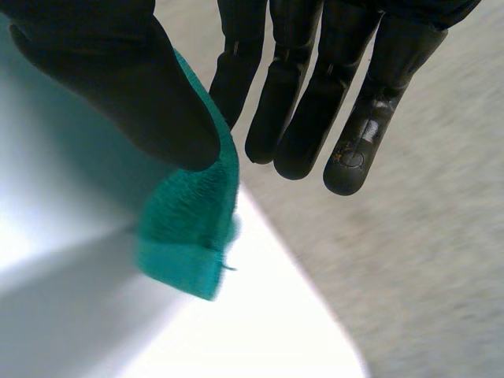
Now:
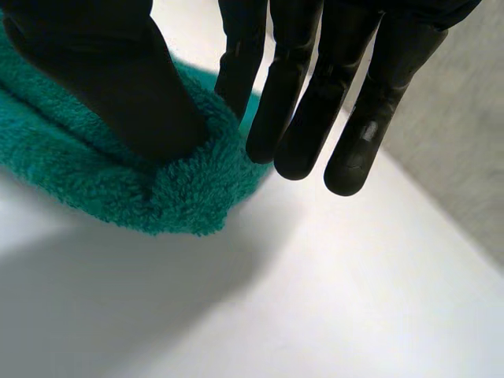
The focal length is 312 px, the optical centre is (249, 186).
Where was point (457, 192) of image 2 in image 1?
[309, 255]
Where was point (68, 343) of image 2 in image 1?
out of view
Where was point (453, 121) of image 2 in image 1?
[310, 190]
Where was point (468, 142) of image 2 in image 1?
[320, 211]
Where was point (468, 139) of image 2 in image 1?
[320, 208]
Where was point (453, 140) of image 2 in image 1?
[309, 207]
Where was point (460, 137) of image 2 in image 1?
[314, 205]
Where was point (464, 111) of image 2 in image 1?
[319, 183]
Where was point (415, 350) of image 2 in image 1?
out of view
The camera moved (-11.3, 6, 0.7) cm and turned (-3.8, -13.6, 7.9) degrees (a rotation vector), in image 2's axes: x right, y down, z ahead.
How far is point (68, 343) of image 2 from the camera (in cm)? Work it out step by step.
Match in image 1: out of view, so can't triangulate
Estimated depth ≈ 14.6 cm
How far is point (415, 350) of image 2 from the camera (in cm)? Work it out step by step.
Match in image 1: out of view, so can't triangulate
Estimated depth ≈ 26.1 cm
